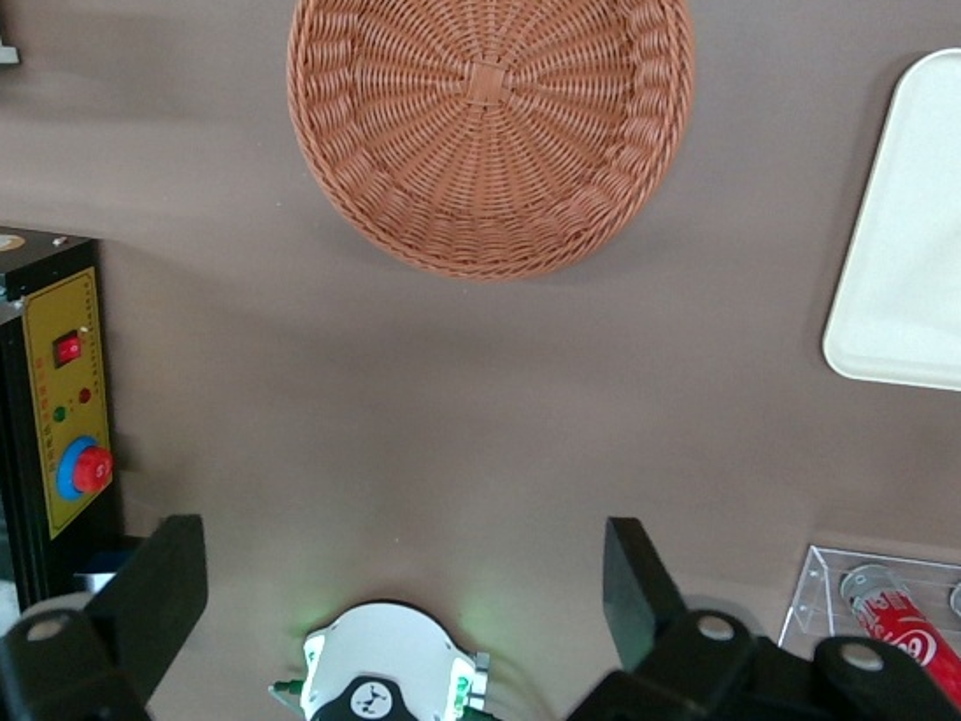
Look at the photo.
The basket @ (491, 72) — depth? 20.9 in.
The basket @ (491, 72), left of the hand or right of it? Right.
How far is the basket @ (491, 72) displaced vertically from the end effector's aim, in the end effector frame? 6.8 in up.
